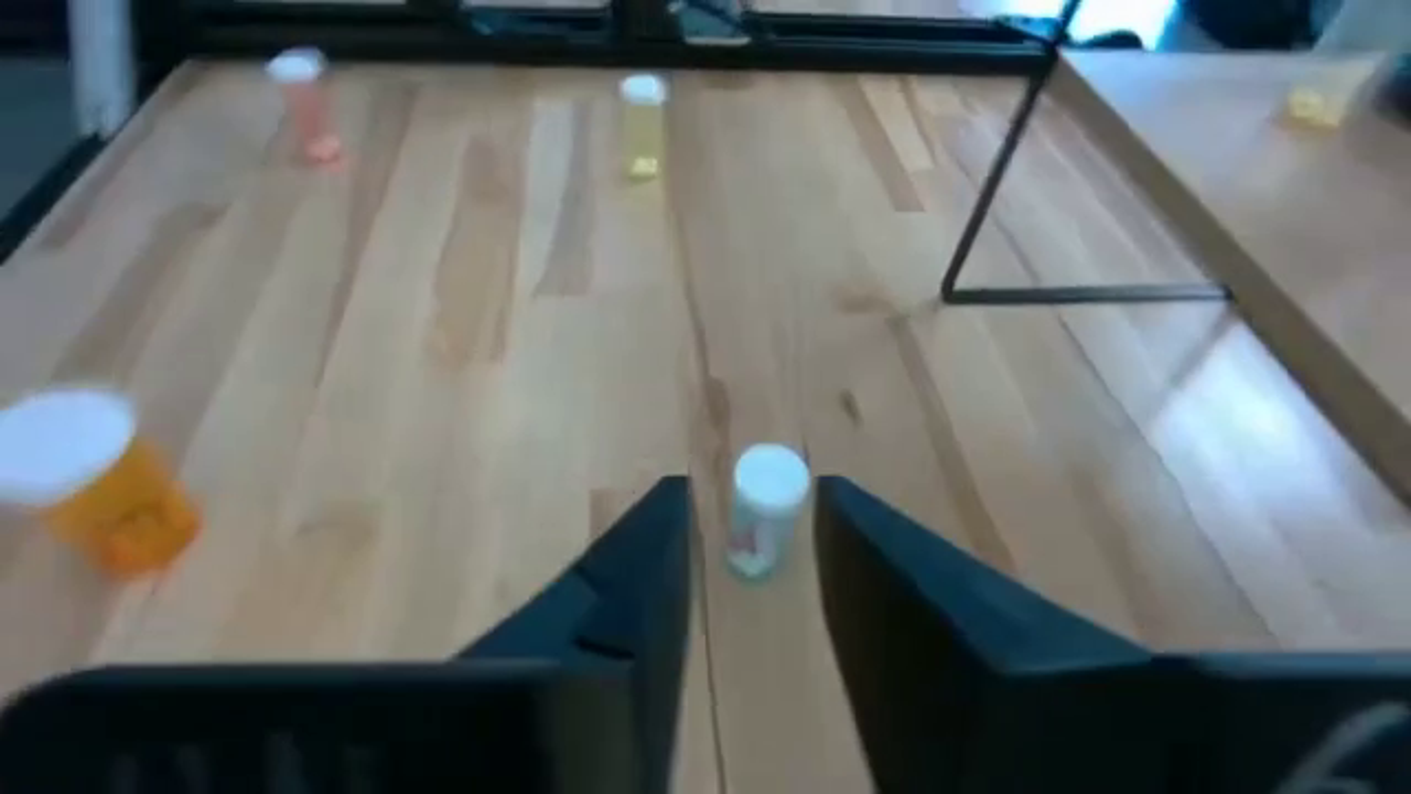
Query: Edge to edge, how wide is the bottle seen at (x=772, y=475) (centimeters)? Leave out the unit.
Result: 2.4
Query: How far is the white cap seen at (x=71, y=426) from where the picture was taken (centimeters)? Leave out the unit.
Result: 24.3
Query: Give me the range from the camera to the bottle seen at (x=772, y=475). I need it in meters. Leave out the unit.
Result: 0.255
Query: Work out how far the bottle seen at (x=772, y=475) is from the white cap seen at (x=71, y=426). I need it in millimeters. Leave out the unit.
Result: 242
